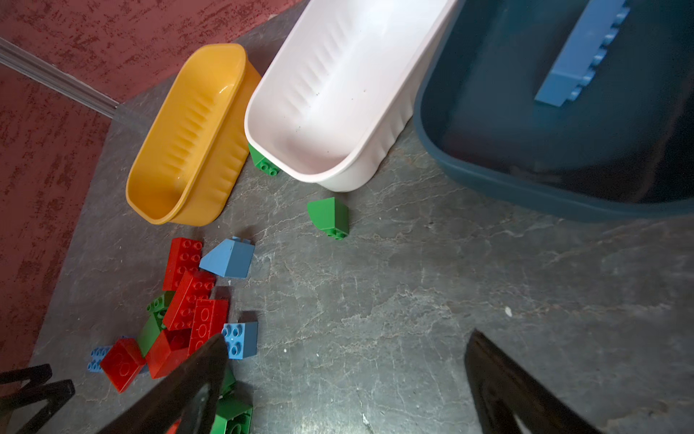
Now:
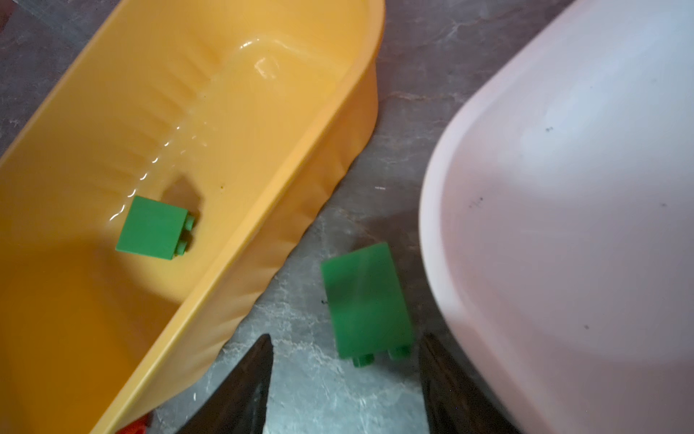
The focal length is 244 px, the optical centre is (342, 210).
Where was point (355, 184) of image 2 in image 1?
hidden
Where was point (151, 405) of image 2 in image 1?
[199, 201]
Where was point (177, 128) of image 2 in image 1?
[199, 134]
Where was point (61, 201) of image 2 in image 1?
[158, 171]
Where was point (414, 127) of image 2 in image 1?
hidden
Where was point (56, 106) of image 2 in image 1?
[155, 129]
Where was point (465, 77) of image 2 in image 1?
hidden
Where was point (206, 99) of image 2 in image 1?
[210, 118]
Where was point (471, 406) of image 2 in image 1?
on the gripper
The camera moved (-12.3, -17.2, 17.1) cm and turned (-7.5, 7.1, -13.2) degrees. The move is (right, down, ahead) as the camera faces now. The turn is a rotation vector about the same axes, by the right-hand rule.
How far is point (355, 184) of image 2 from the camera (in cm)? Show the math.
Match in image 1: hidden, so can't triangulate
Depth ≈ 14.9 cm
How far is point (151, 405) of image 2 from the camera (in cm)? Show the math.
Match in image 1: (199, 201)
Lens distortion: small, but non-square pixels can throw off triangulation
Depth ≈ 10.3 cm
